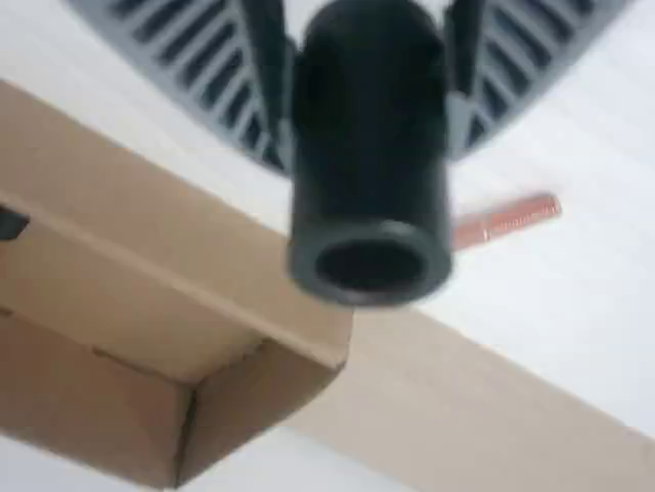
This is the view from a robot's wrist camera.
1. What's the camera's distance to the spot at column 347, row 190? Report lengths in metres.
0.13 metres
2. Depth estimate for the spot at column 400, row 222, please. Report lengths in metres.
0.12 metres
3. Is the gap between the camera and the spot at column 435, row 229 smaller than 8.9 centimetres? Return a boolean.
false
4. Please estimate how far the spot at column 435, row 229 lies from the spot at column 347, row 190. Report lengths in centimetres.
3 centimetres
